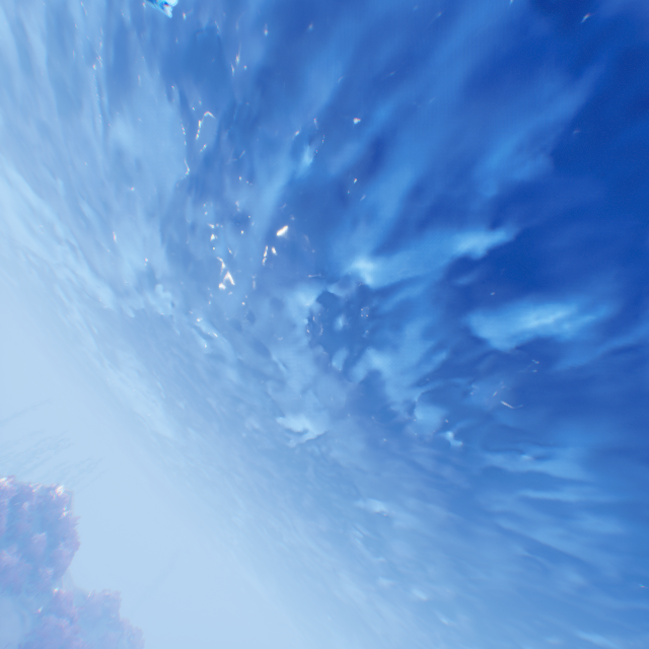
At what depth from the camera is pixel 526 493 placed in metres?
10.1

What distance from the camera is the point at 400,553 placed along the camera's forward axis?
663 inches

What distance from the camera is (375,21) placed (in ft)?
21.0

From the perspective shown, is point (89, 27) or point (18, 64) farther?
point (18, 64)

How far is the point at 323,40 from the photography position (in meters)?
7.07

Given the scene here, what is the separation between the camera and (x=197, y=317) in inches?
661

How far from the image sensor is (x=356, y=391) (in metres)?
12.4

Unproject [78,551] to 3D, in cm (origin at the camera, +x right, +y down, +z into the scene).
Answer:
(-4090, 3769, 5397)

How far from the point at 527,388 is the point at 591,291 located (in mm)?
2947

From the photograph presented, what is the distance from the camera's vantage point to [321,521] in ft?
68.3

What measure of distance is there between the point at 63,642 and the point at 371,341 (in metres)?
15.9

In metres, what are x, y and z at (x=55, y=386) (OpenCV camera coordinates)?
(-56.68, 13.13, 68.31)

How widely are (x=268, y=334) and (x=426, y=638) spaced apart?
73.2 feet

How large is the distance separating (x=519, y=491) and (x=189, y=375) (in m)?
18.9

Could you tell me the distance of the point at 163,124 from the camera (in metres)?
11.2

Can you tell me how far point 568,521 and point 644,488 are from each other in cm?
267

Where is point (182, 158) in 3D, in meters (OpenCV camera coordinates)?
(-5.05, -5.88, 11.51)

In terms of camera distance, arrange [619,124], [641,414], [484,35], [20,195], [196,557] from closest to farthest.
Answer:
1. [619,124]
2. [484,35]
3. [641,414]
4. [20,195]
5. [196,557]

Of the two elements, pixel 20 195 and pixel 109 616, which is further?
pixel 20 195

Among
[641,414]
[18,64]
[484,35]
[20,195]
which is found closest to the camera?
[484,35]

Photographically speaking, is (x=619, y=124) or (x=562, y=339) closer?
(x=619, y=124)

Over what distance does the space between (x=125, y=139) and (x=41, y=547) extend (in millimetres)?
16657

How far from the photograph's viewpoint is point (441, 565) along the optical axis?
15.1 meters
